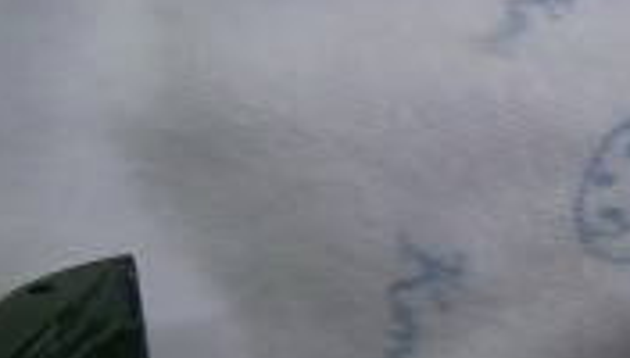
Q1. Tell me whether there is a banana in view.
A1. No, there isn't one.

Q2. Depth of the pale lilac printed knit cloth at pixel (445, 202) from the viewer? A rough figure will do.
A2. 4 inches

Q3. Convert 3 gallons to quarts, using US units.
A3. Three US gallons is 12 quarts.

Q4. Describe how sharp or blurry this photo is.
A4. The photo is blurry and low in detail, with soft edges throughout.

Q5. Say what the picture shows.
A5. A close-up of pale fabric with faint blue printed markings, with a dark gripper tip at the lower left.

Q6. What is the direct line distance between pixel (313, 306) and pixel (502, 298)? A rough figure will do.
A6. 1 inch

